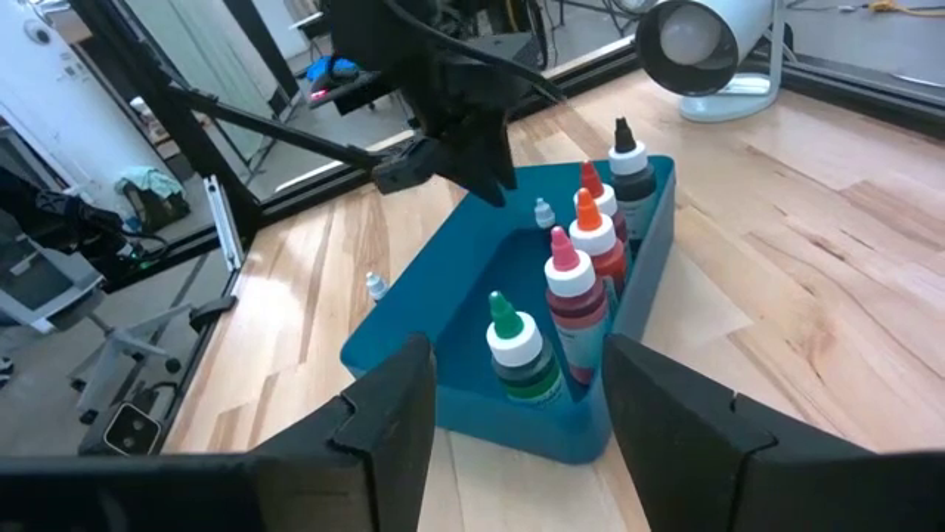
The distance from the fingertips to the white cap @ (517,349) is 14cm.
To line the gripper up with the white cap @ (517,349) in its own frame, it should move 1cm right and 7cm down.
